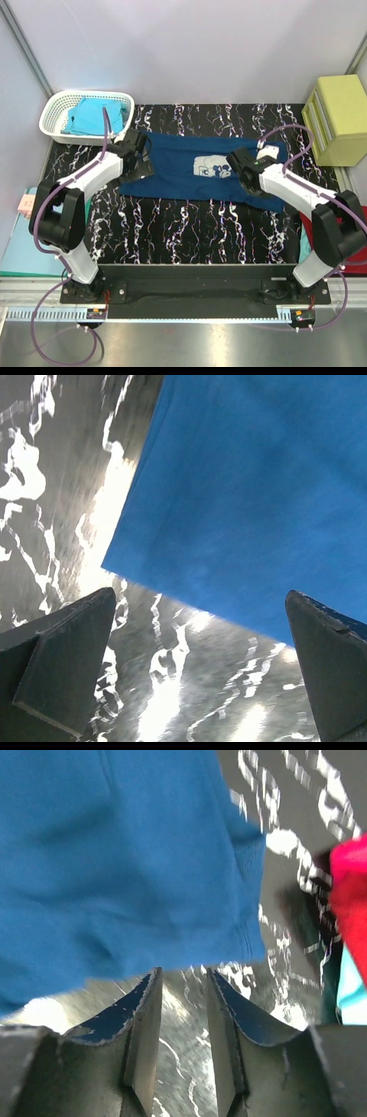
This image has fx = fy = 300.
To center on the shirt at pixel 288,489, the arm must translate right.
